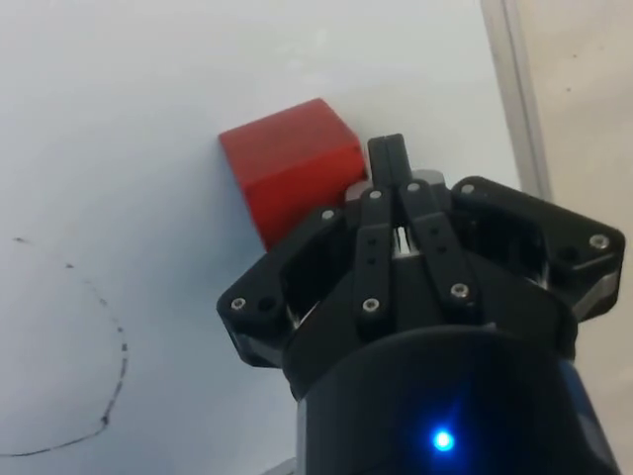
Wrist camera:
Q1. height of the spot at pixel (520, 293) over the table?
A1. Relative to the table, the height of the spot at pixel (520, 293) is 6.1 in.

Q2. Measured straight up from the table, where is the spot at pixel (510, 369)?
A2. Relative to the table, the height of the spot at pixel (510, 369) is 7.1 in.

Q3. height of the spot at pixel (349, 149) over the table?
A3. The spot at pixel (349, 149) is 2.2 in above the table.

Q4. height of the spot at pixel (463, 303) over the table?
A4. Relative to the table, the height of the spot at pixel (463, 303) is 6.2 in.

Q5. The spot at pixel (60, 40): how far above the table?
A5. Relative to the table, the height of the spot at pixel (60, 40) is 0.0 in.

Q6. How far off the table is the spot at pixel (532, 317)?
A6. The spot at pixel (532, 317) is 6.5 in above the table.

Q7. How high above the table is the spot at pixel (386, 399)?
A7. Measured up from the table, the spot at pixel (386, 399) is at 7.0 in.

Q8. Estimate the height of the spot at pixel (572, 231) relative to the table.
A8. Measured up from the table, the spot at pixel (572, 231) is at 5.4 in.

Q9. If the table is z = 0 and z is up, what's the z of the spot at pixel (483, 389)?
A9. The spot at pixel (483, 389) is 7.2 in above the table.

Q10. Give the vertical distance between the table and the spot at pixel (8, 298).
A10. Measured up from the table, the spot at pixel (8, 298) is at 0.0 in.

